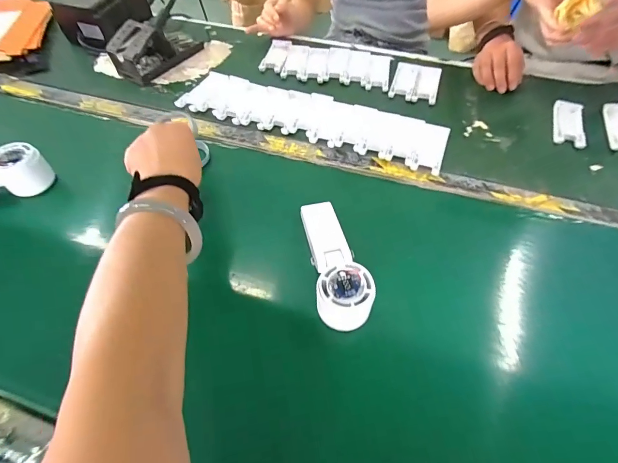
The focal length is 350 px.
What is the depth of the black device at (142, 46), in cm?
62.8
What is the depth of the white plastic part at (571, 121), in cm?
55.6
